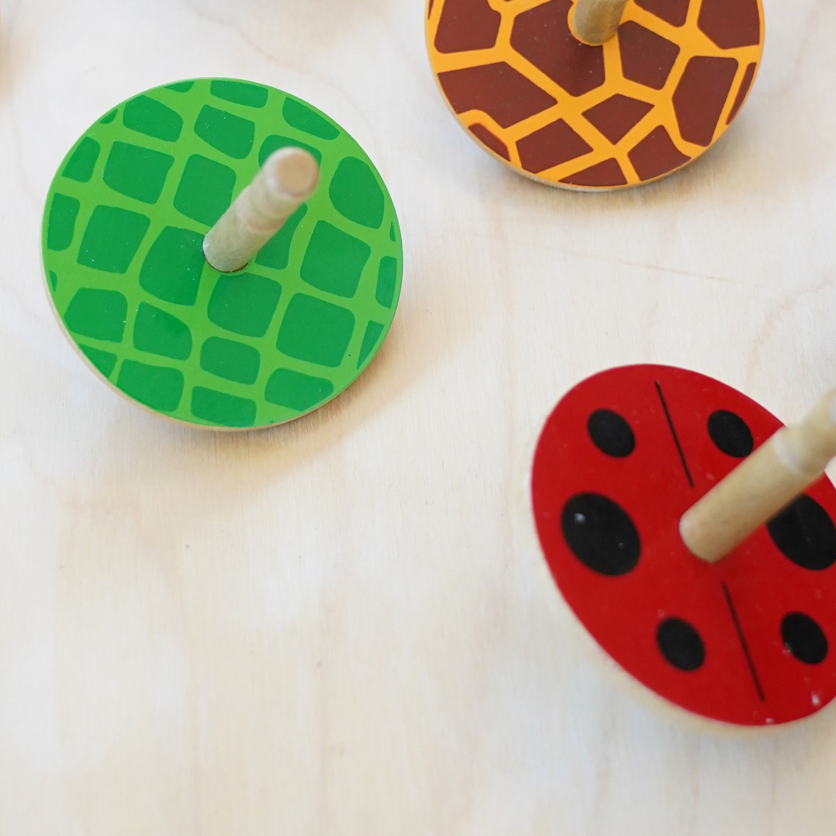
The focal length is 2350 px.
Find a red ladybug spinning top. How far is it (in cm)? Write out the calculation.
Pixel: (711, 538)
Edge pixels: (601, 376), (827, 704)
Apparent size = √((827 − 601)² + (704 − 376)²) = 398 px
Real size ≈ 5.9 cm
Depth = focal length × real size ÷ apparent size = 2350 × 5.9 ÷ 398 = 34.8 cm
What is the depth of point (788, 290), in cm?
39.7
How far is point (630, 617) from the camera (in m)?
0.34
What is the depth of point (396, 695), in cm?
36.0
